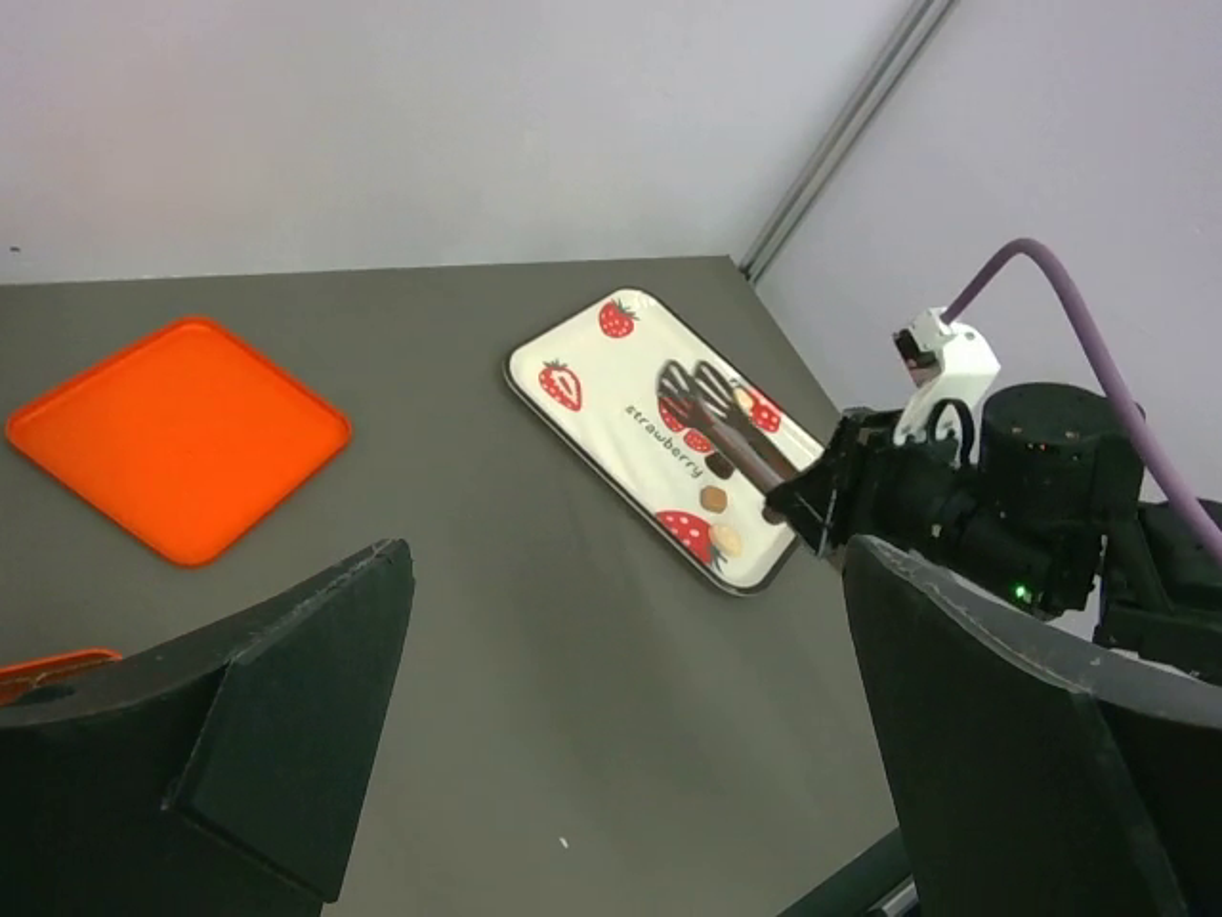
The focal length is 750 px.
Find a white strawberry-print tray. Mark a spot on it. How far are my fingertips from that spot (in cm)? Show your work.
Where the fingertips would meet: at (625, 556), depth ≈ 14.9 cm
White strawberry-print tray: at (587, 373), depth ≈ 81.8 cm
Forward = object depth - fingertip depth = 81.8 - 14.9 = 66.9 cm
Right of the fingertips ≈ -3.8 cm
Down from the fingertips ≈ -11.3 cm
Straight-line distance = √(forward² + right² + down²) = √(66.9² + (-3.8)² + (-11.3)²) = 68.0 cm
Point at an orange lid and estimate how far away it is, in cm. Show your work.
Location: (184, 434)
Opposite edges: (93, 367), (275, 503)
Apparent size = √((275 - 93)² + (503 - 367)²) = 227 px
Actual size ≈ 18.6 cm
Distance = focal length × actual size / apparent size = 750 × 18.6 / 227 = 61.5 cm
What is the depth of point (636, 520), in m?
0.731
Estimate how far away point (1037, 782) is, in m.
0.078
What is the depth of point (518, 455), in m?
0.720
